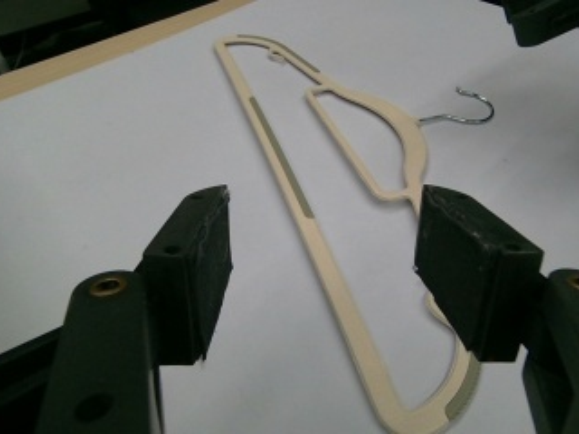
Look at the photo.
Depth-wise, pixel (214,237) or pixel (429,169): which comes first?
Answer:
pixel (214,237)
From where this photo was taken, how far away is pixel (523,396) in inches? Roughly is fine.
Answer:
7 in
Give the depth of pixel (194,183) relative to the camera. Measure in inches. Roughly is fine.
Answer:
12 in
